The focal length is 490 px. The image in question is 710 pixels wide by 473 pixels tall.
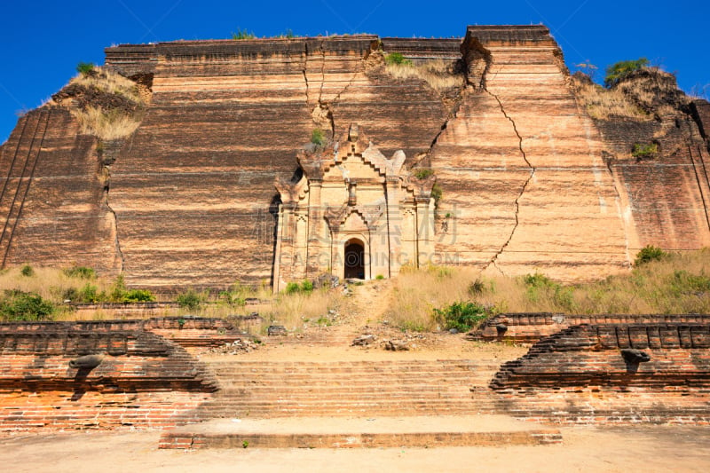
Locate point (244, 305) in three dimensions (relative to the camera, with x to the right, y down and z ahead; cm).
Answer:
(-331, 208, 1473)

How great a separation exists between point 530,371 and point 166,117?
19.5m

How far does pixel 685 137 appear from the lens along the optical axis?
2103 cm

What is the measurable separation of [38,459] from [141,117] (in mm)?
20192

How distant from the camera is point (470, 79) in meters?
22.9

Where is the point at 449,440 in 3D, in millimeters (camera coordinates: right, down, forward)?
(1185, 2560, 6160)

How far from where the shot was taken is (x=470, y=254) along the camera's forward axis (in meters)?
18.4

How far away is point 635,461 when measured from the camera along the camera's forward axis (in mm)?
5422

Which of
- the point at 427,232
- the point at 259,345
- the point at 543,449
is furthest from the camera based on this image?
the point at 427,232

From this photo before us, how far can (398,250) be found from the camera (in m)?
17.3

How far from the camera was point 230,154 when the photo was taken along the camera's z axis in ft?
67.2

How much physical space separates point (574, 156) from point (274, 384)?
16977mm

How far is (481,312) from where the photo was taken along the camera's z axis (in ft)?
40.7

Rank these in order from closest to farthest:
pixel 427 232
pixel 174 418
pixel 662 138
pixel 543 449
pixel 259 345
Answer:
pixel 543 449 → pixel 174 418 → pixel 259 345 → pixel 427 232 → pixel 662 138

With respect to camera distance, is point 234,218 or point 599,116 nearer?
point 234,218

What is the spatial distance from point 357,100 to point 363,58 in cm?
256

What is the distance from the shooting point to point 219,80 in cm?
2286

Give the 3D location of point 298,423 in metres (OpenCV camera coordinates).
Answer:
(-0.81, 2.69, 7.05)

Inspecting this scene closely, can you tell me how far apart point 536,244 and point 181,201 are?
13830mm

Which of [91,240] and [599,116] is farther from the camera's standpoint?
[599,116]

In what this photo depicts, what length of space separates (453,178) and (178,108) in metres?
12.6

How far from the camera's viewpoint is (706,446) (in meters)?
6.13
